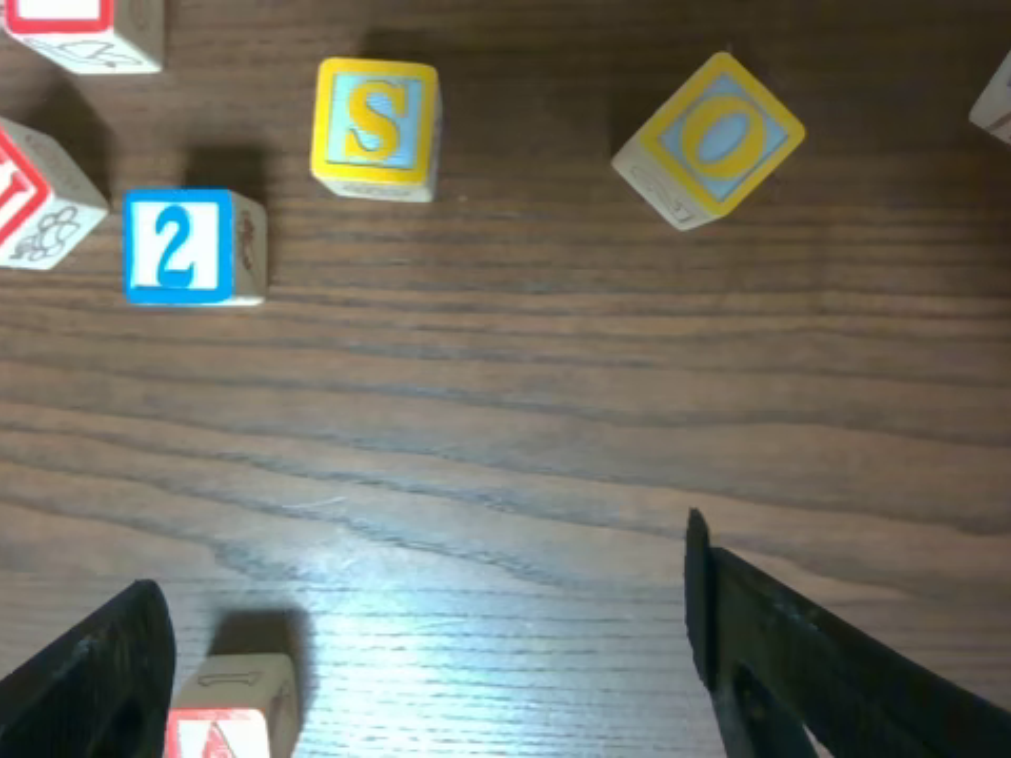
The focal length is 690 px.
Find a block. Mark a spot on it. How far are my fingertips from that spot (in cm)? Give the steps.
Where the fingertips would meet: at (408, 627), depth ≈ 9.5 cm
Block: at (723, 133), depth ≈ 16.4 cm
Forward = object depth − fingertip depth = 16.4 − 9.5 = 6.9 cm
Right of the fingertips ≈ 7.6 cm
Down from the fingertips ≈ -9.3 cm
Straight-line distance = √(forward² + right² + down²) = √(6.9² + 7.6² + (-9.3)²) = 13.9 cm
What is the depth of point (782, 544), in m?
0.201
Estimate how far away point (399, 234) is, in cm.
20.3
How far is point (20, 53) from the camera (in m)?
0.209
